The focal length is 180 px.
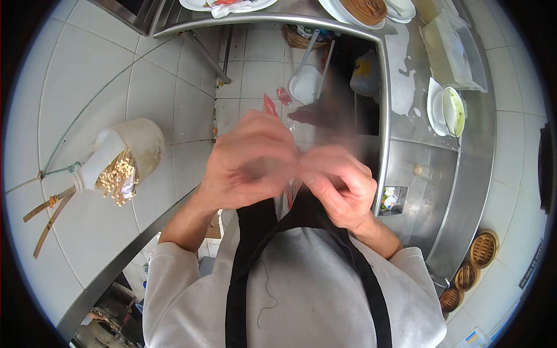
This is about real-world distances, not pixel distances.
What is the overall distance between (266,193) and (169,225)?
0.218 m

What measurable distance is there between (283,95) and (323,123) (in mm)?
342

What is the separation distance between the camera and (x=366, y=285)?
0.160m

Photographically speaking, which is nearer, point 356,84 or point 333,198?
point 333,198

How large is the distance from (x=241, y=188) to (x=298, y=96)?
3.808 feet

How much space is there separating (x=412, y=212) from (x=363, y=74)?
787 mm

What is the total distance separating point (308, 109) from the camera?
3.965 ft

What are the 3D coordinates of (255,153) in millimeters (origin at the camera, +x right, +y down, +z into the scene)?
(-23, -14, 167)

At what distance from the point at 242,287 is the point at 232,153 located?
5.65 inches

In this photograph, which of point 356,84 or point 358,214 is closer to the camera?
point 358,214

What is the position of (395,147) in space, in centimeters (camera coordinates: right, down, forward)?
(55.4, -10.0, 72.9)

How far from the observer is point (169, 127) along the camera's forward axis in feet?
2.047

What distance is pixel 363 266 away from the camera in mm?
191

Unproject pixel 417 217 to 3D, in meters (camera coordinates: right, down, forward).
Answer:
(0.797, 0.282, 0.786)

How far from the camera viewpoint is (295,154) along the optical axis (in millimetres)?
183

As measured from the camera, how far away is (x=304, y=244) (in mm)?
248

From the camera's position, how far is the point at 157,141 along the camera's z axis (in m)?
0.354

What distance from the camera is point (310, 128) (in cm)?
125.3

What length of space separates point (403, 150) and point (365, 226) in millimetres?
715

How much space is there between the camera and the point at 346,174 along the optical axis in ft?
0.568
